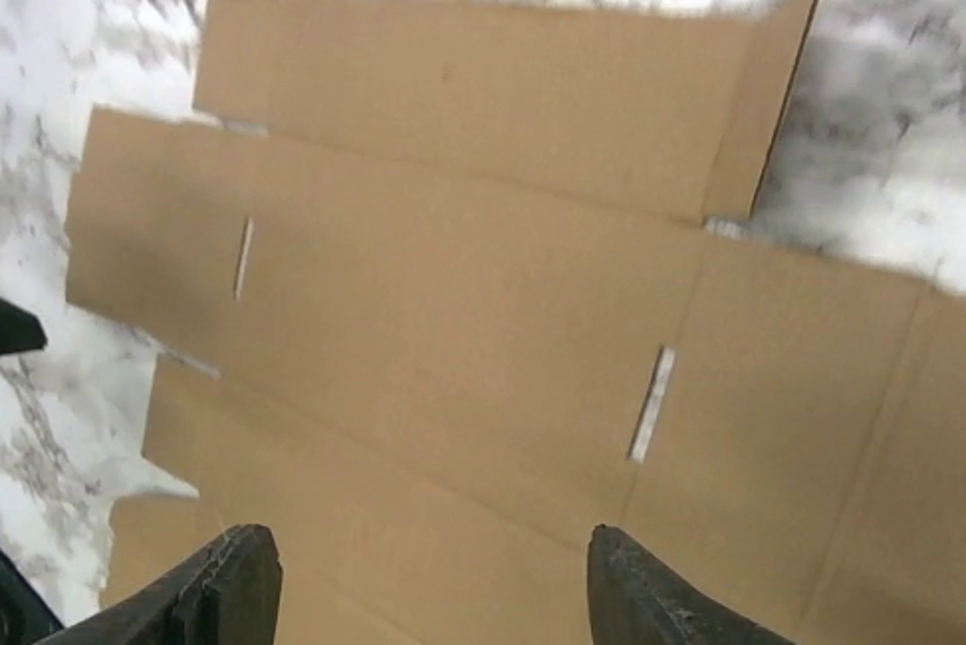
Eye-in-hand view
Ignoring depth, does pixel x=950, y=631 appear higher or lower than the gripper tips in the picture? lower
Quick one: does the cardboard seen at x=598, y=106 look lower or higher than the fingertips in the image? higher
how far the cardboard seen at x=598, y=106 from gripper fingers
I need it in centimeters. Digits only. 13.9
